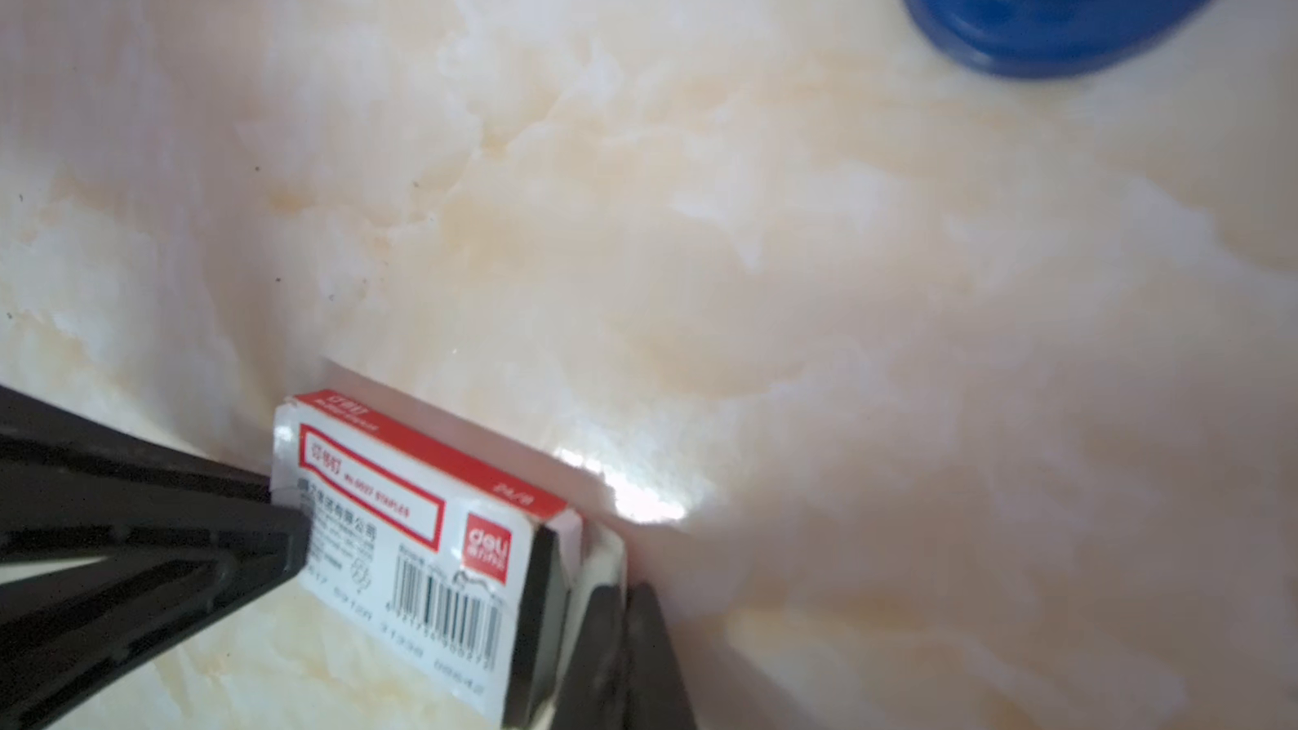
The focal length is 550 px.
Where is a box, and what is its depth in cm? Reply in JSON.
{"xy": [452, 555], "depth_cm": 10.2}
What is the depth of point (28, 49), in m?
0.188
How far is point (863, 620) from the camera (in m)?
0.082
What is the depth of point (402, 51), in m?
0.116
